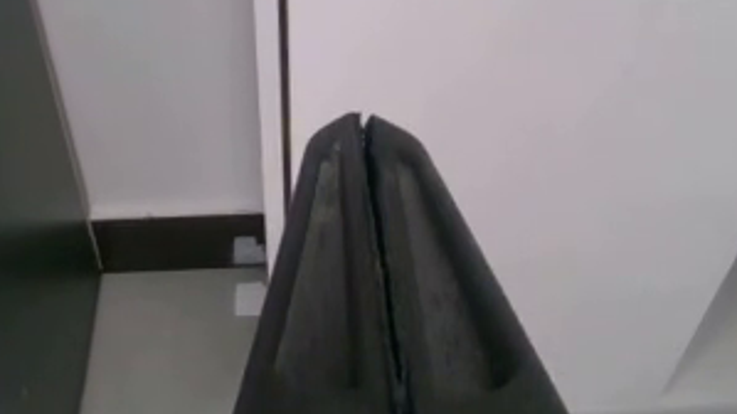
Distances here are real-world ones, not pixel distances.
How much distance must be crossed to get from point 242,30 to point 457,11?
0.329 meters

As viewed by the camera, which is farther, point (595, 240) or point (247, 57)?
point (247, 57)

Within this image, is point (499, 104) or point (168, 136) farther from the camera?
point (168, 136)

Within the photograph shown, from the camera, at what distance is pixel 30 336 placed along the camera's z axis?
54.1cm

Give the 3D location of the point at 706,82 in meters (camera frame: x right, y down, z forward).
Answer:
(0.145, -0.054, 0.364)

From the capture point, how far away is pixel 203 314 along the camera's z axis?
74.8cm

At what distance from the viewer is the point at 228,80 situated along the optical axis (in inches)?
25.41

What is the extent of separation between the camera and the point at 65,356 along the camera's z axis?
626 mm

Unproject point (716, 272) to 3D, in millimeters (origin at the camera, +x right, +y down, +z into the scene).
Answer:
(186, 35, 459)

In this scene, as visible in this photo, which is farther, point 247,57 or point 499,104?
point 247,57

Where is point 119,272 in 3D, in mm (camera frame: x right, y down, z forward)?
(-242, 63, 769)

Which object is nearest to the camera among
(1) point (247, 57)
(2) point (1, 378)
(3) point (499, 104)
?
(3) point (499, 104)

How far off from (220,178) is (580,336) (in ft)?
1.174

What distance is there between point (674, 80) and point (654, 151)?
0.041 metres

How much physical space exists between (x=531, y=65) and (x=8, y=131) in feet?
1.119

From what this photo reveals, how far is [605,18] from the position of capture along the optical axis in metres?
0.334

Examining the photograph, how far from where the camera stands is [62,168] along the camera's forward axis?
62.6 cm

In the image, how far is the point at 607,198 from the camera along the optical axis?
1.338 ft

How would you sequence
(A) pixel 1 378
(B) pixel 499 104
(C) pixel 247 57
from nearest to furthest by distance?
(B) pixel 499 104 < (A) pixel 1 378 < (C) pixel 247 57

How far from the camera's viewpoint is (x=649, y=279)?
0.456 metres

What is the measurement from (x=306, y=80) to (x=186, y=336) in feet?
1.480

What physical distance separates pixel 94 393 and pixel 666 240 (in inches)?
18.89

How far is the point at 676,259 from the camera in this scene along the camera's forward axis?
448mm
